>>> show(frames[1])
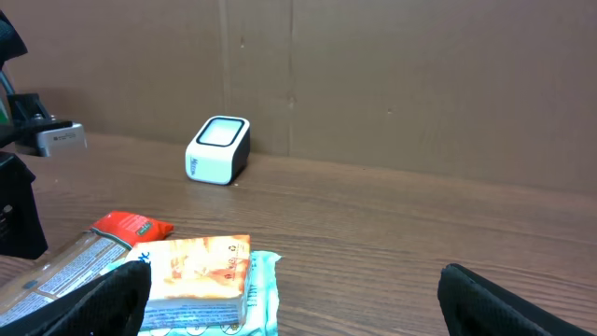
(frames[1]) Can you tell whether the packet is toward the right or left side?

left

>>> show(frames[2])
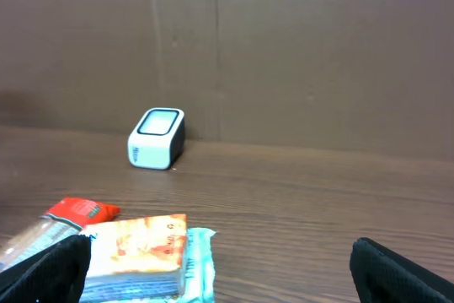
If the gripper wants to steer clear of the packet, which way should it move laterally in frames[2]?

right

